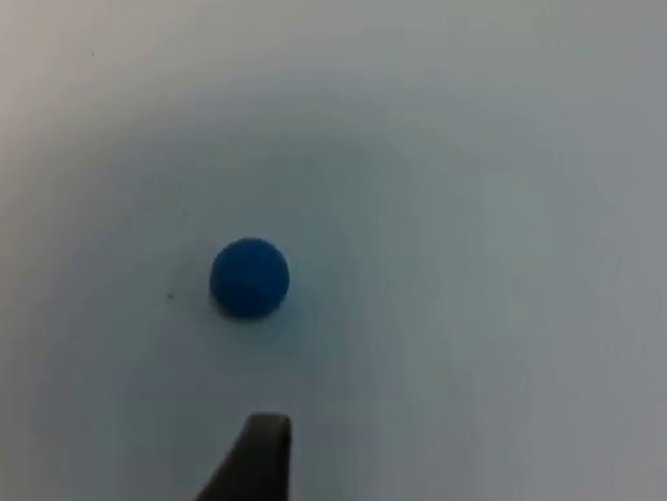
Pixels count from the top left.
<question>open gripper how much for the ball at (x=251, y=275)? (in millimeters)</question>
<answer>44 millimetres</answer>
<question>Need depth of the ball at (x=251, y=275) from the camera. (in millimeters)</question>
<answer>About 433 millimetres from the camera.</answer>
